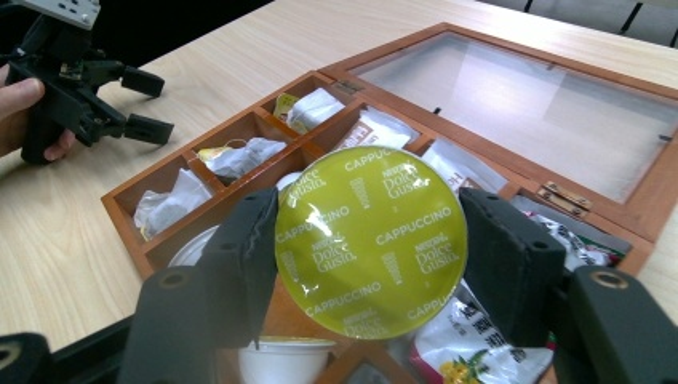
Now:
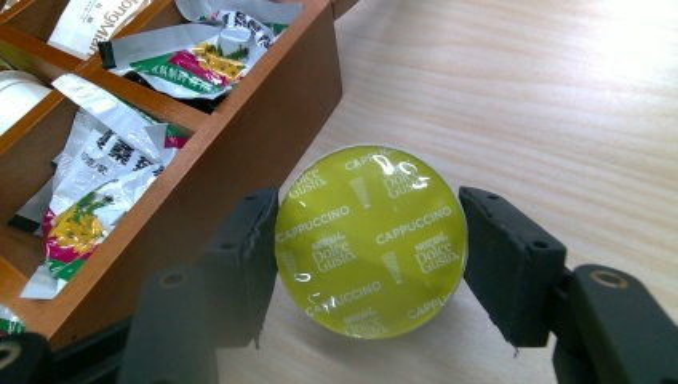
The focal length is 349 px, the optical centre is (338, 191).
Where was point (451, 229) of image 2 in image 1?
moved
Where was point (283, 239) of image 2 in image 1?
moved
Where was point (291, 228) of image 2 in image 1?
moved
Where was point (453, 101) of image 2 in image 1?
out of view
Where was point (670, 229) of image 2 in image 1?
out of view
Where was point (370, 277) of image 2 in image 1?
moved
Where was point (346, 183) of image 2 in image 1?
moved
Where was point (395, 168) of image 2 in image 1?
moved
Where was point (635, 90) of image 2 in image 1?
out of view
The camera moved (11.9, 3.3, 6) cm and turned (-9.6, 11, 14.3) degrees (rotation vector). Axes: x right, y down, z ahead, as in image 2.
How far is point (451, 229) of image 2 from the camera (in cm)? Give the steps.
Match in image 1: it moved, so can't triangulate
Depth ≈ 8.6 cm
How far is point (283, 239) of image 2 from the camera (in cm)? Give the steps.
Match in image 1: it moved, so can't triangulate
Depth ≈ 8.8 cm
